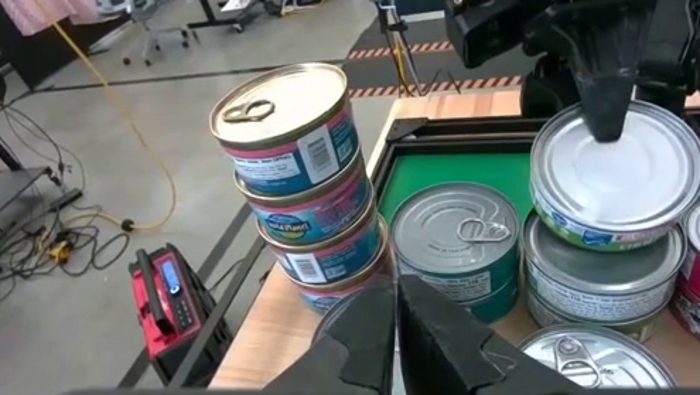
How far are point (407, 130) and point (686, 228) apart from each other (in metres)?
0.528

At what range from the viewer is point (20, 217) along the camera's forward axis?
2.669m

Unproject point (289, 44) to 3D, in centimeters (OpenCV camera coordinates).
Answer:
(-47.6, -119.4, 362.9)

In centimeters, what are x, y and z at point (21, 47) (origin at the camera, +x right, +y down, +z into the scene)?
(-288.4, -131.6, 405.1)

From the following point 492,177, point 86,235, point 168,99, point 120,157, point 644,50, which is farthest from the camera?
point 168,99

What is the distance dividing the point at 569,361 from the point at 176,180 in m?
2.560

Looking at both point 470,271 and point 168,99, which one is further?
point 168,99

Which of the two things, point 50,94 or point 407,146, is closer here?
point 407,146

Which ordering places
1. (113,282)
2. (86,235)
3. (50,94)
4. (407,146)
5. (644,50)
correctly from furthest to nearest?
(50,94) → (86,235) → (113,282) → (407,146) → (644,50)

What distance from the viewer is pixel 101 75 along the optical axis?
13.560ft

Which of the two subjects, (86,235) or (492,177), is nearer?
(492,177)

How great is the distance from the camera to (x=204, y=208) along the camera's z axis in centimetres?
228.7

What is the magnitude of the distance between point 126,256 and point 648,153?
229.5 centimetres

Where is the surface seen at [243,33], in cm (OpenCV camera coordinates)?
(-93.9, -144.9, 410.2)

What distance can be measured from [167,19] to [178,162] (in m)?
2.564

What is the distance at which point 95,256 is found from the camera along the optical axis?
7.303 feet

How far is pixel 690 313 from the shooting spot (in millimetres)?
266

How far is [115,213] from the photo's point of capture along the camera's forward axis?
247.5 centimetres

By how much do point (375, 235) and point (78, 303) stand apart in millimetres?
2127

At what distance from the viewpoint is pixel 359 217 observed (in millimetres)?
306

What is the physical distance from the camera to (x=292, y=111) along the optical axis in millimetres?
267

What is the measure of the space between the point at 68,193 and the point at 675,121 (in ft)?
10.191

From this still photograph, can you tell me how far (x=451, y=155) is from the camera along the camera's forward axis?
2.304 ft
